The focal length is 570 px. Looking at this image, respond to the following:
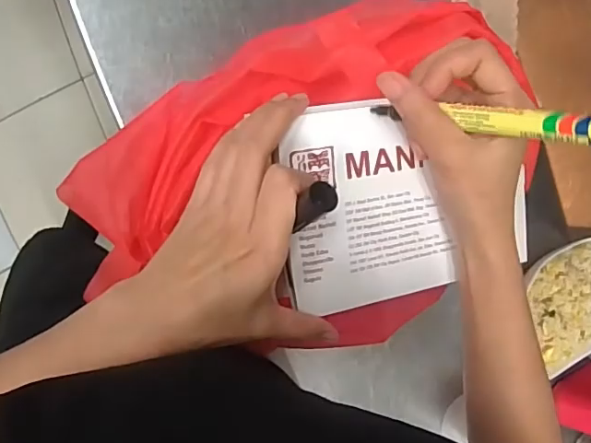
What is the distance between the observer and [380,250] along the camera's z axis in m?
0.35

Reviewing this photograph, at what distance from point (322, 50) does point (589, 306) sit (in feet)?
1.33

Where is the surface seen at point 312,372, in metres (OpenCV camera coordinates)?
(0.013, 0.146, 0.538)

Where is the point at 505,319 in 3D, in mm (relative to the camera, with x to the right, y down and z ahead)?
(129, 62, 332)

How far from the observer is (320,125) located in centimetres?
32.1

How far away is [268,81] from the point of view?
0.40 m

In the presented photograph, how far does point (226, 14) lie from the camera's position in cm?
45.5

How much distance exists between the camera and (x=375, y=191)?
0.34 m

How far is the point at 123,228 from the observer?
1.179 feet

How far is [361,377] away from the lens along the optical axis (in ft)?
1.81

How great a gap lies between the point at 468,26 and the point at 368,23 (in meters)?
0.08

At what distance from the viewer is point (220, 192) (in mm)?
311

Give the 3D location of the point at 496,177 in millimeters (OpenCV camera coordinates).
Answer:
(107, -24, 290)

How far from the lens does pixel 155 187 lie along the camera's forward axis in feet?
1.22
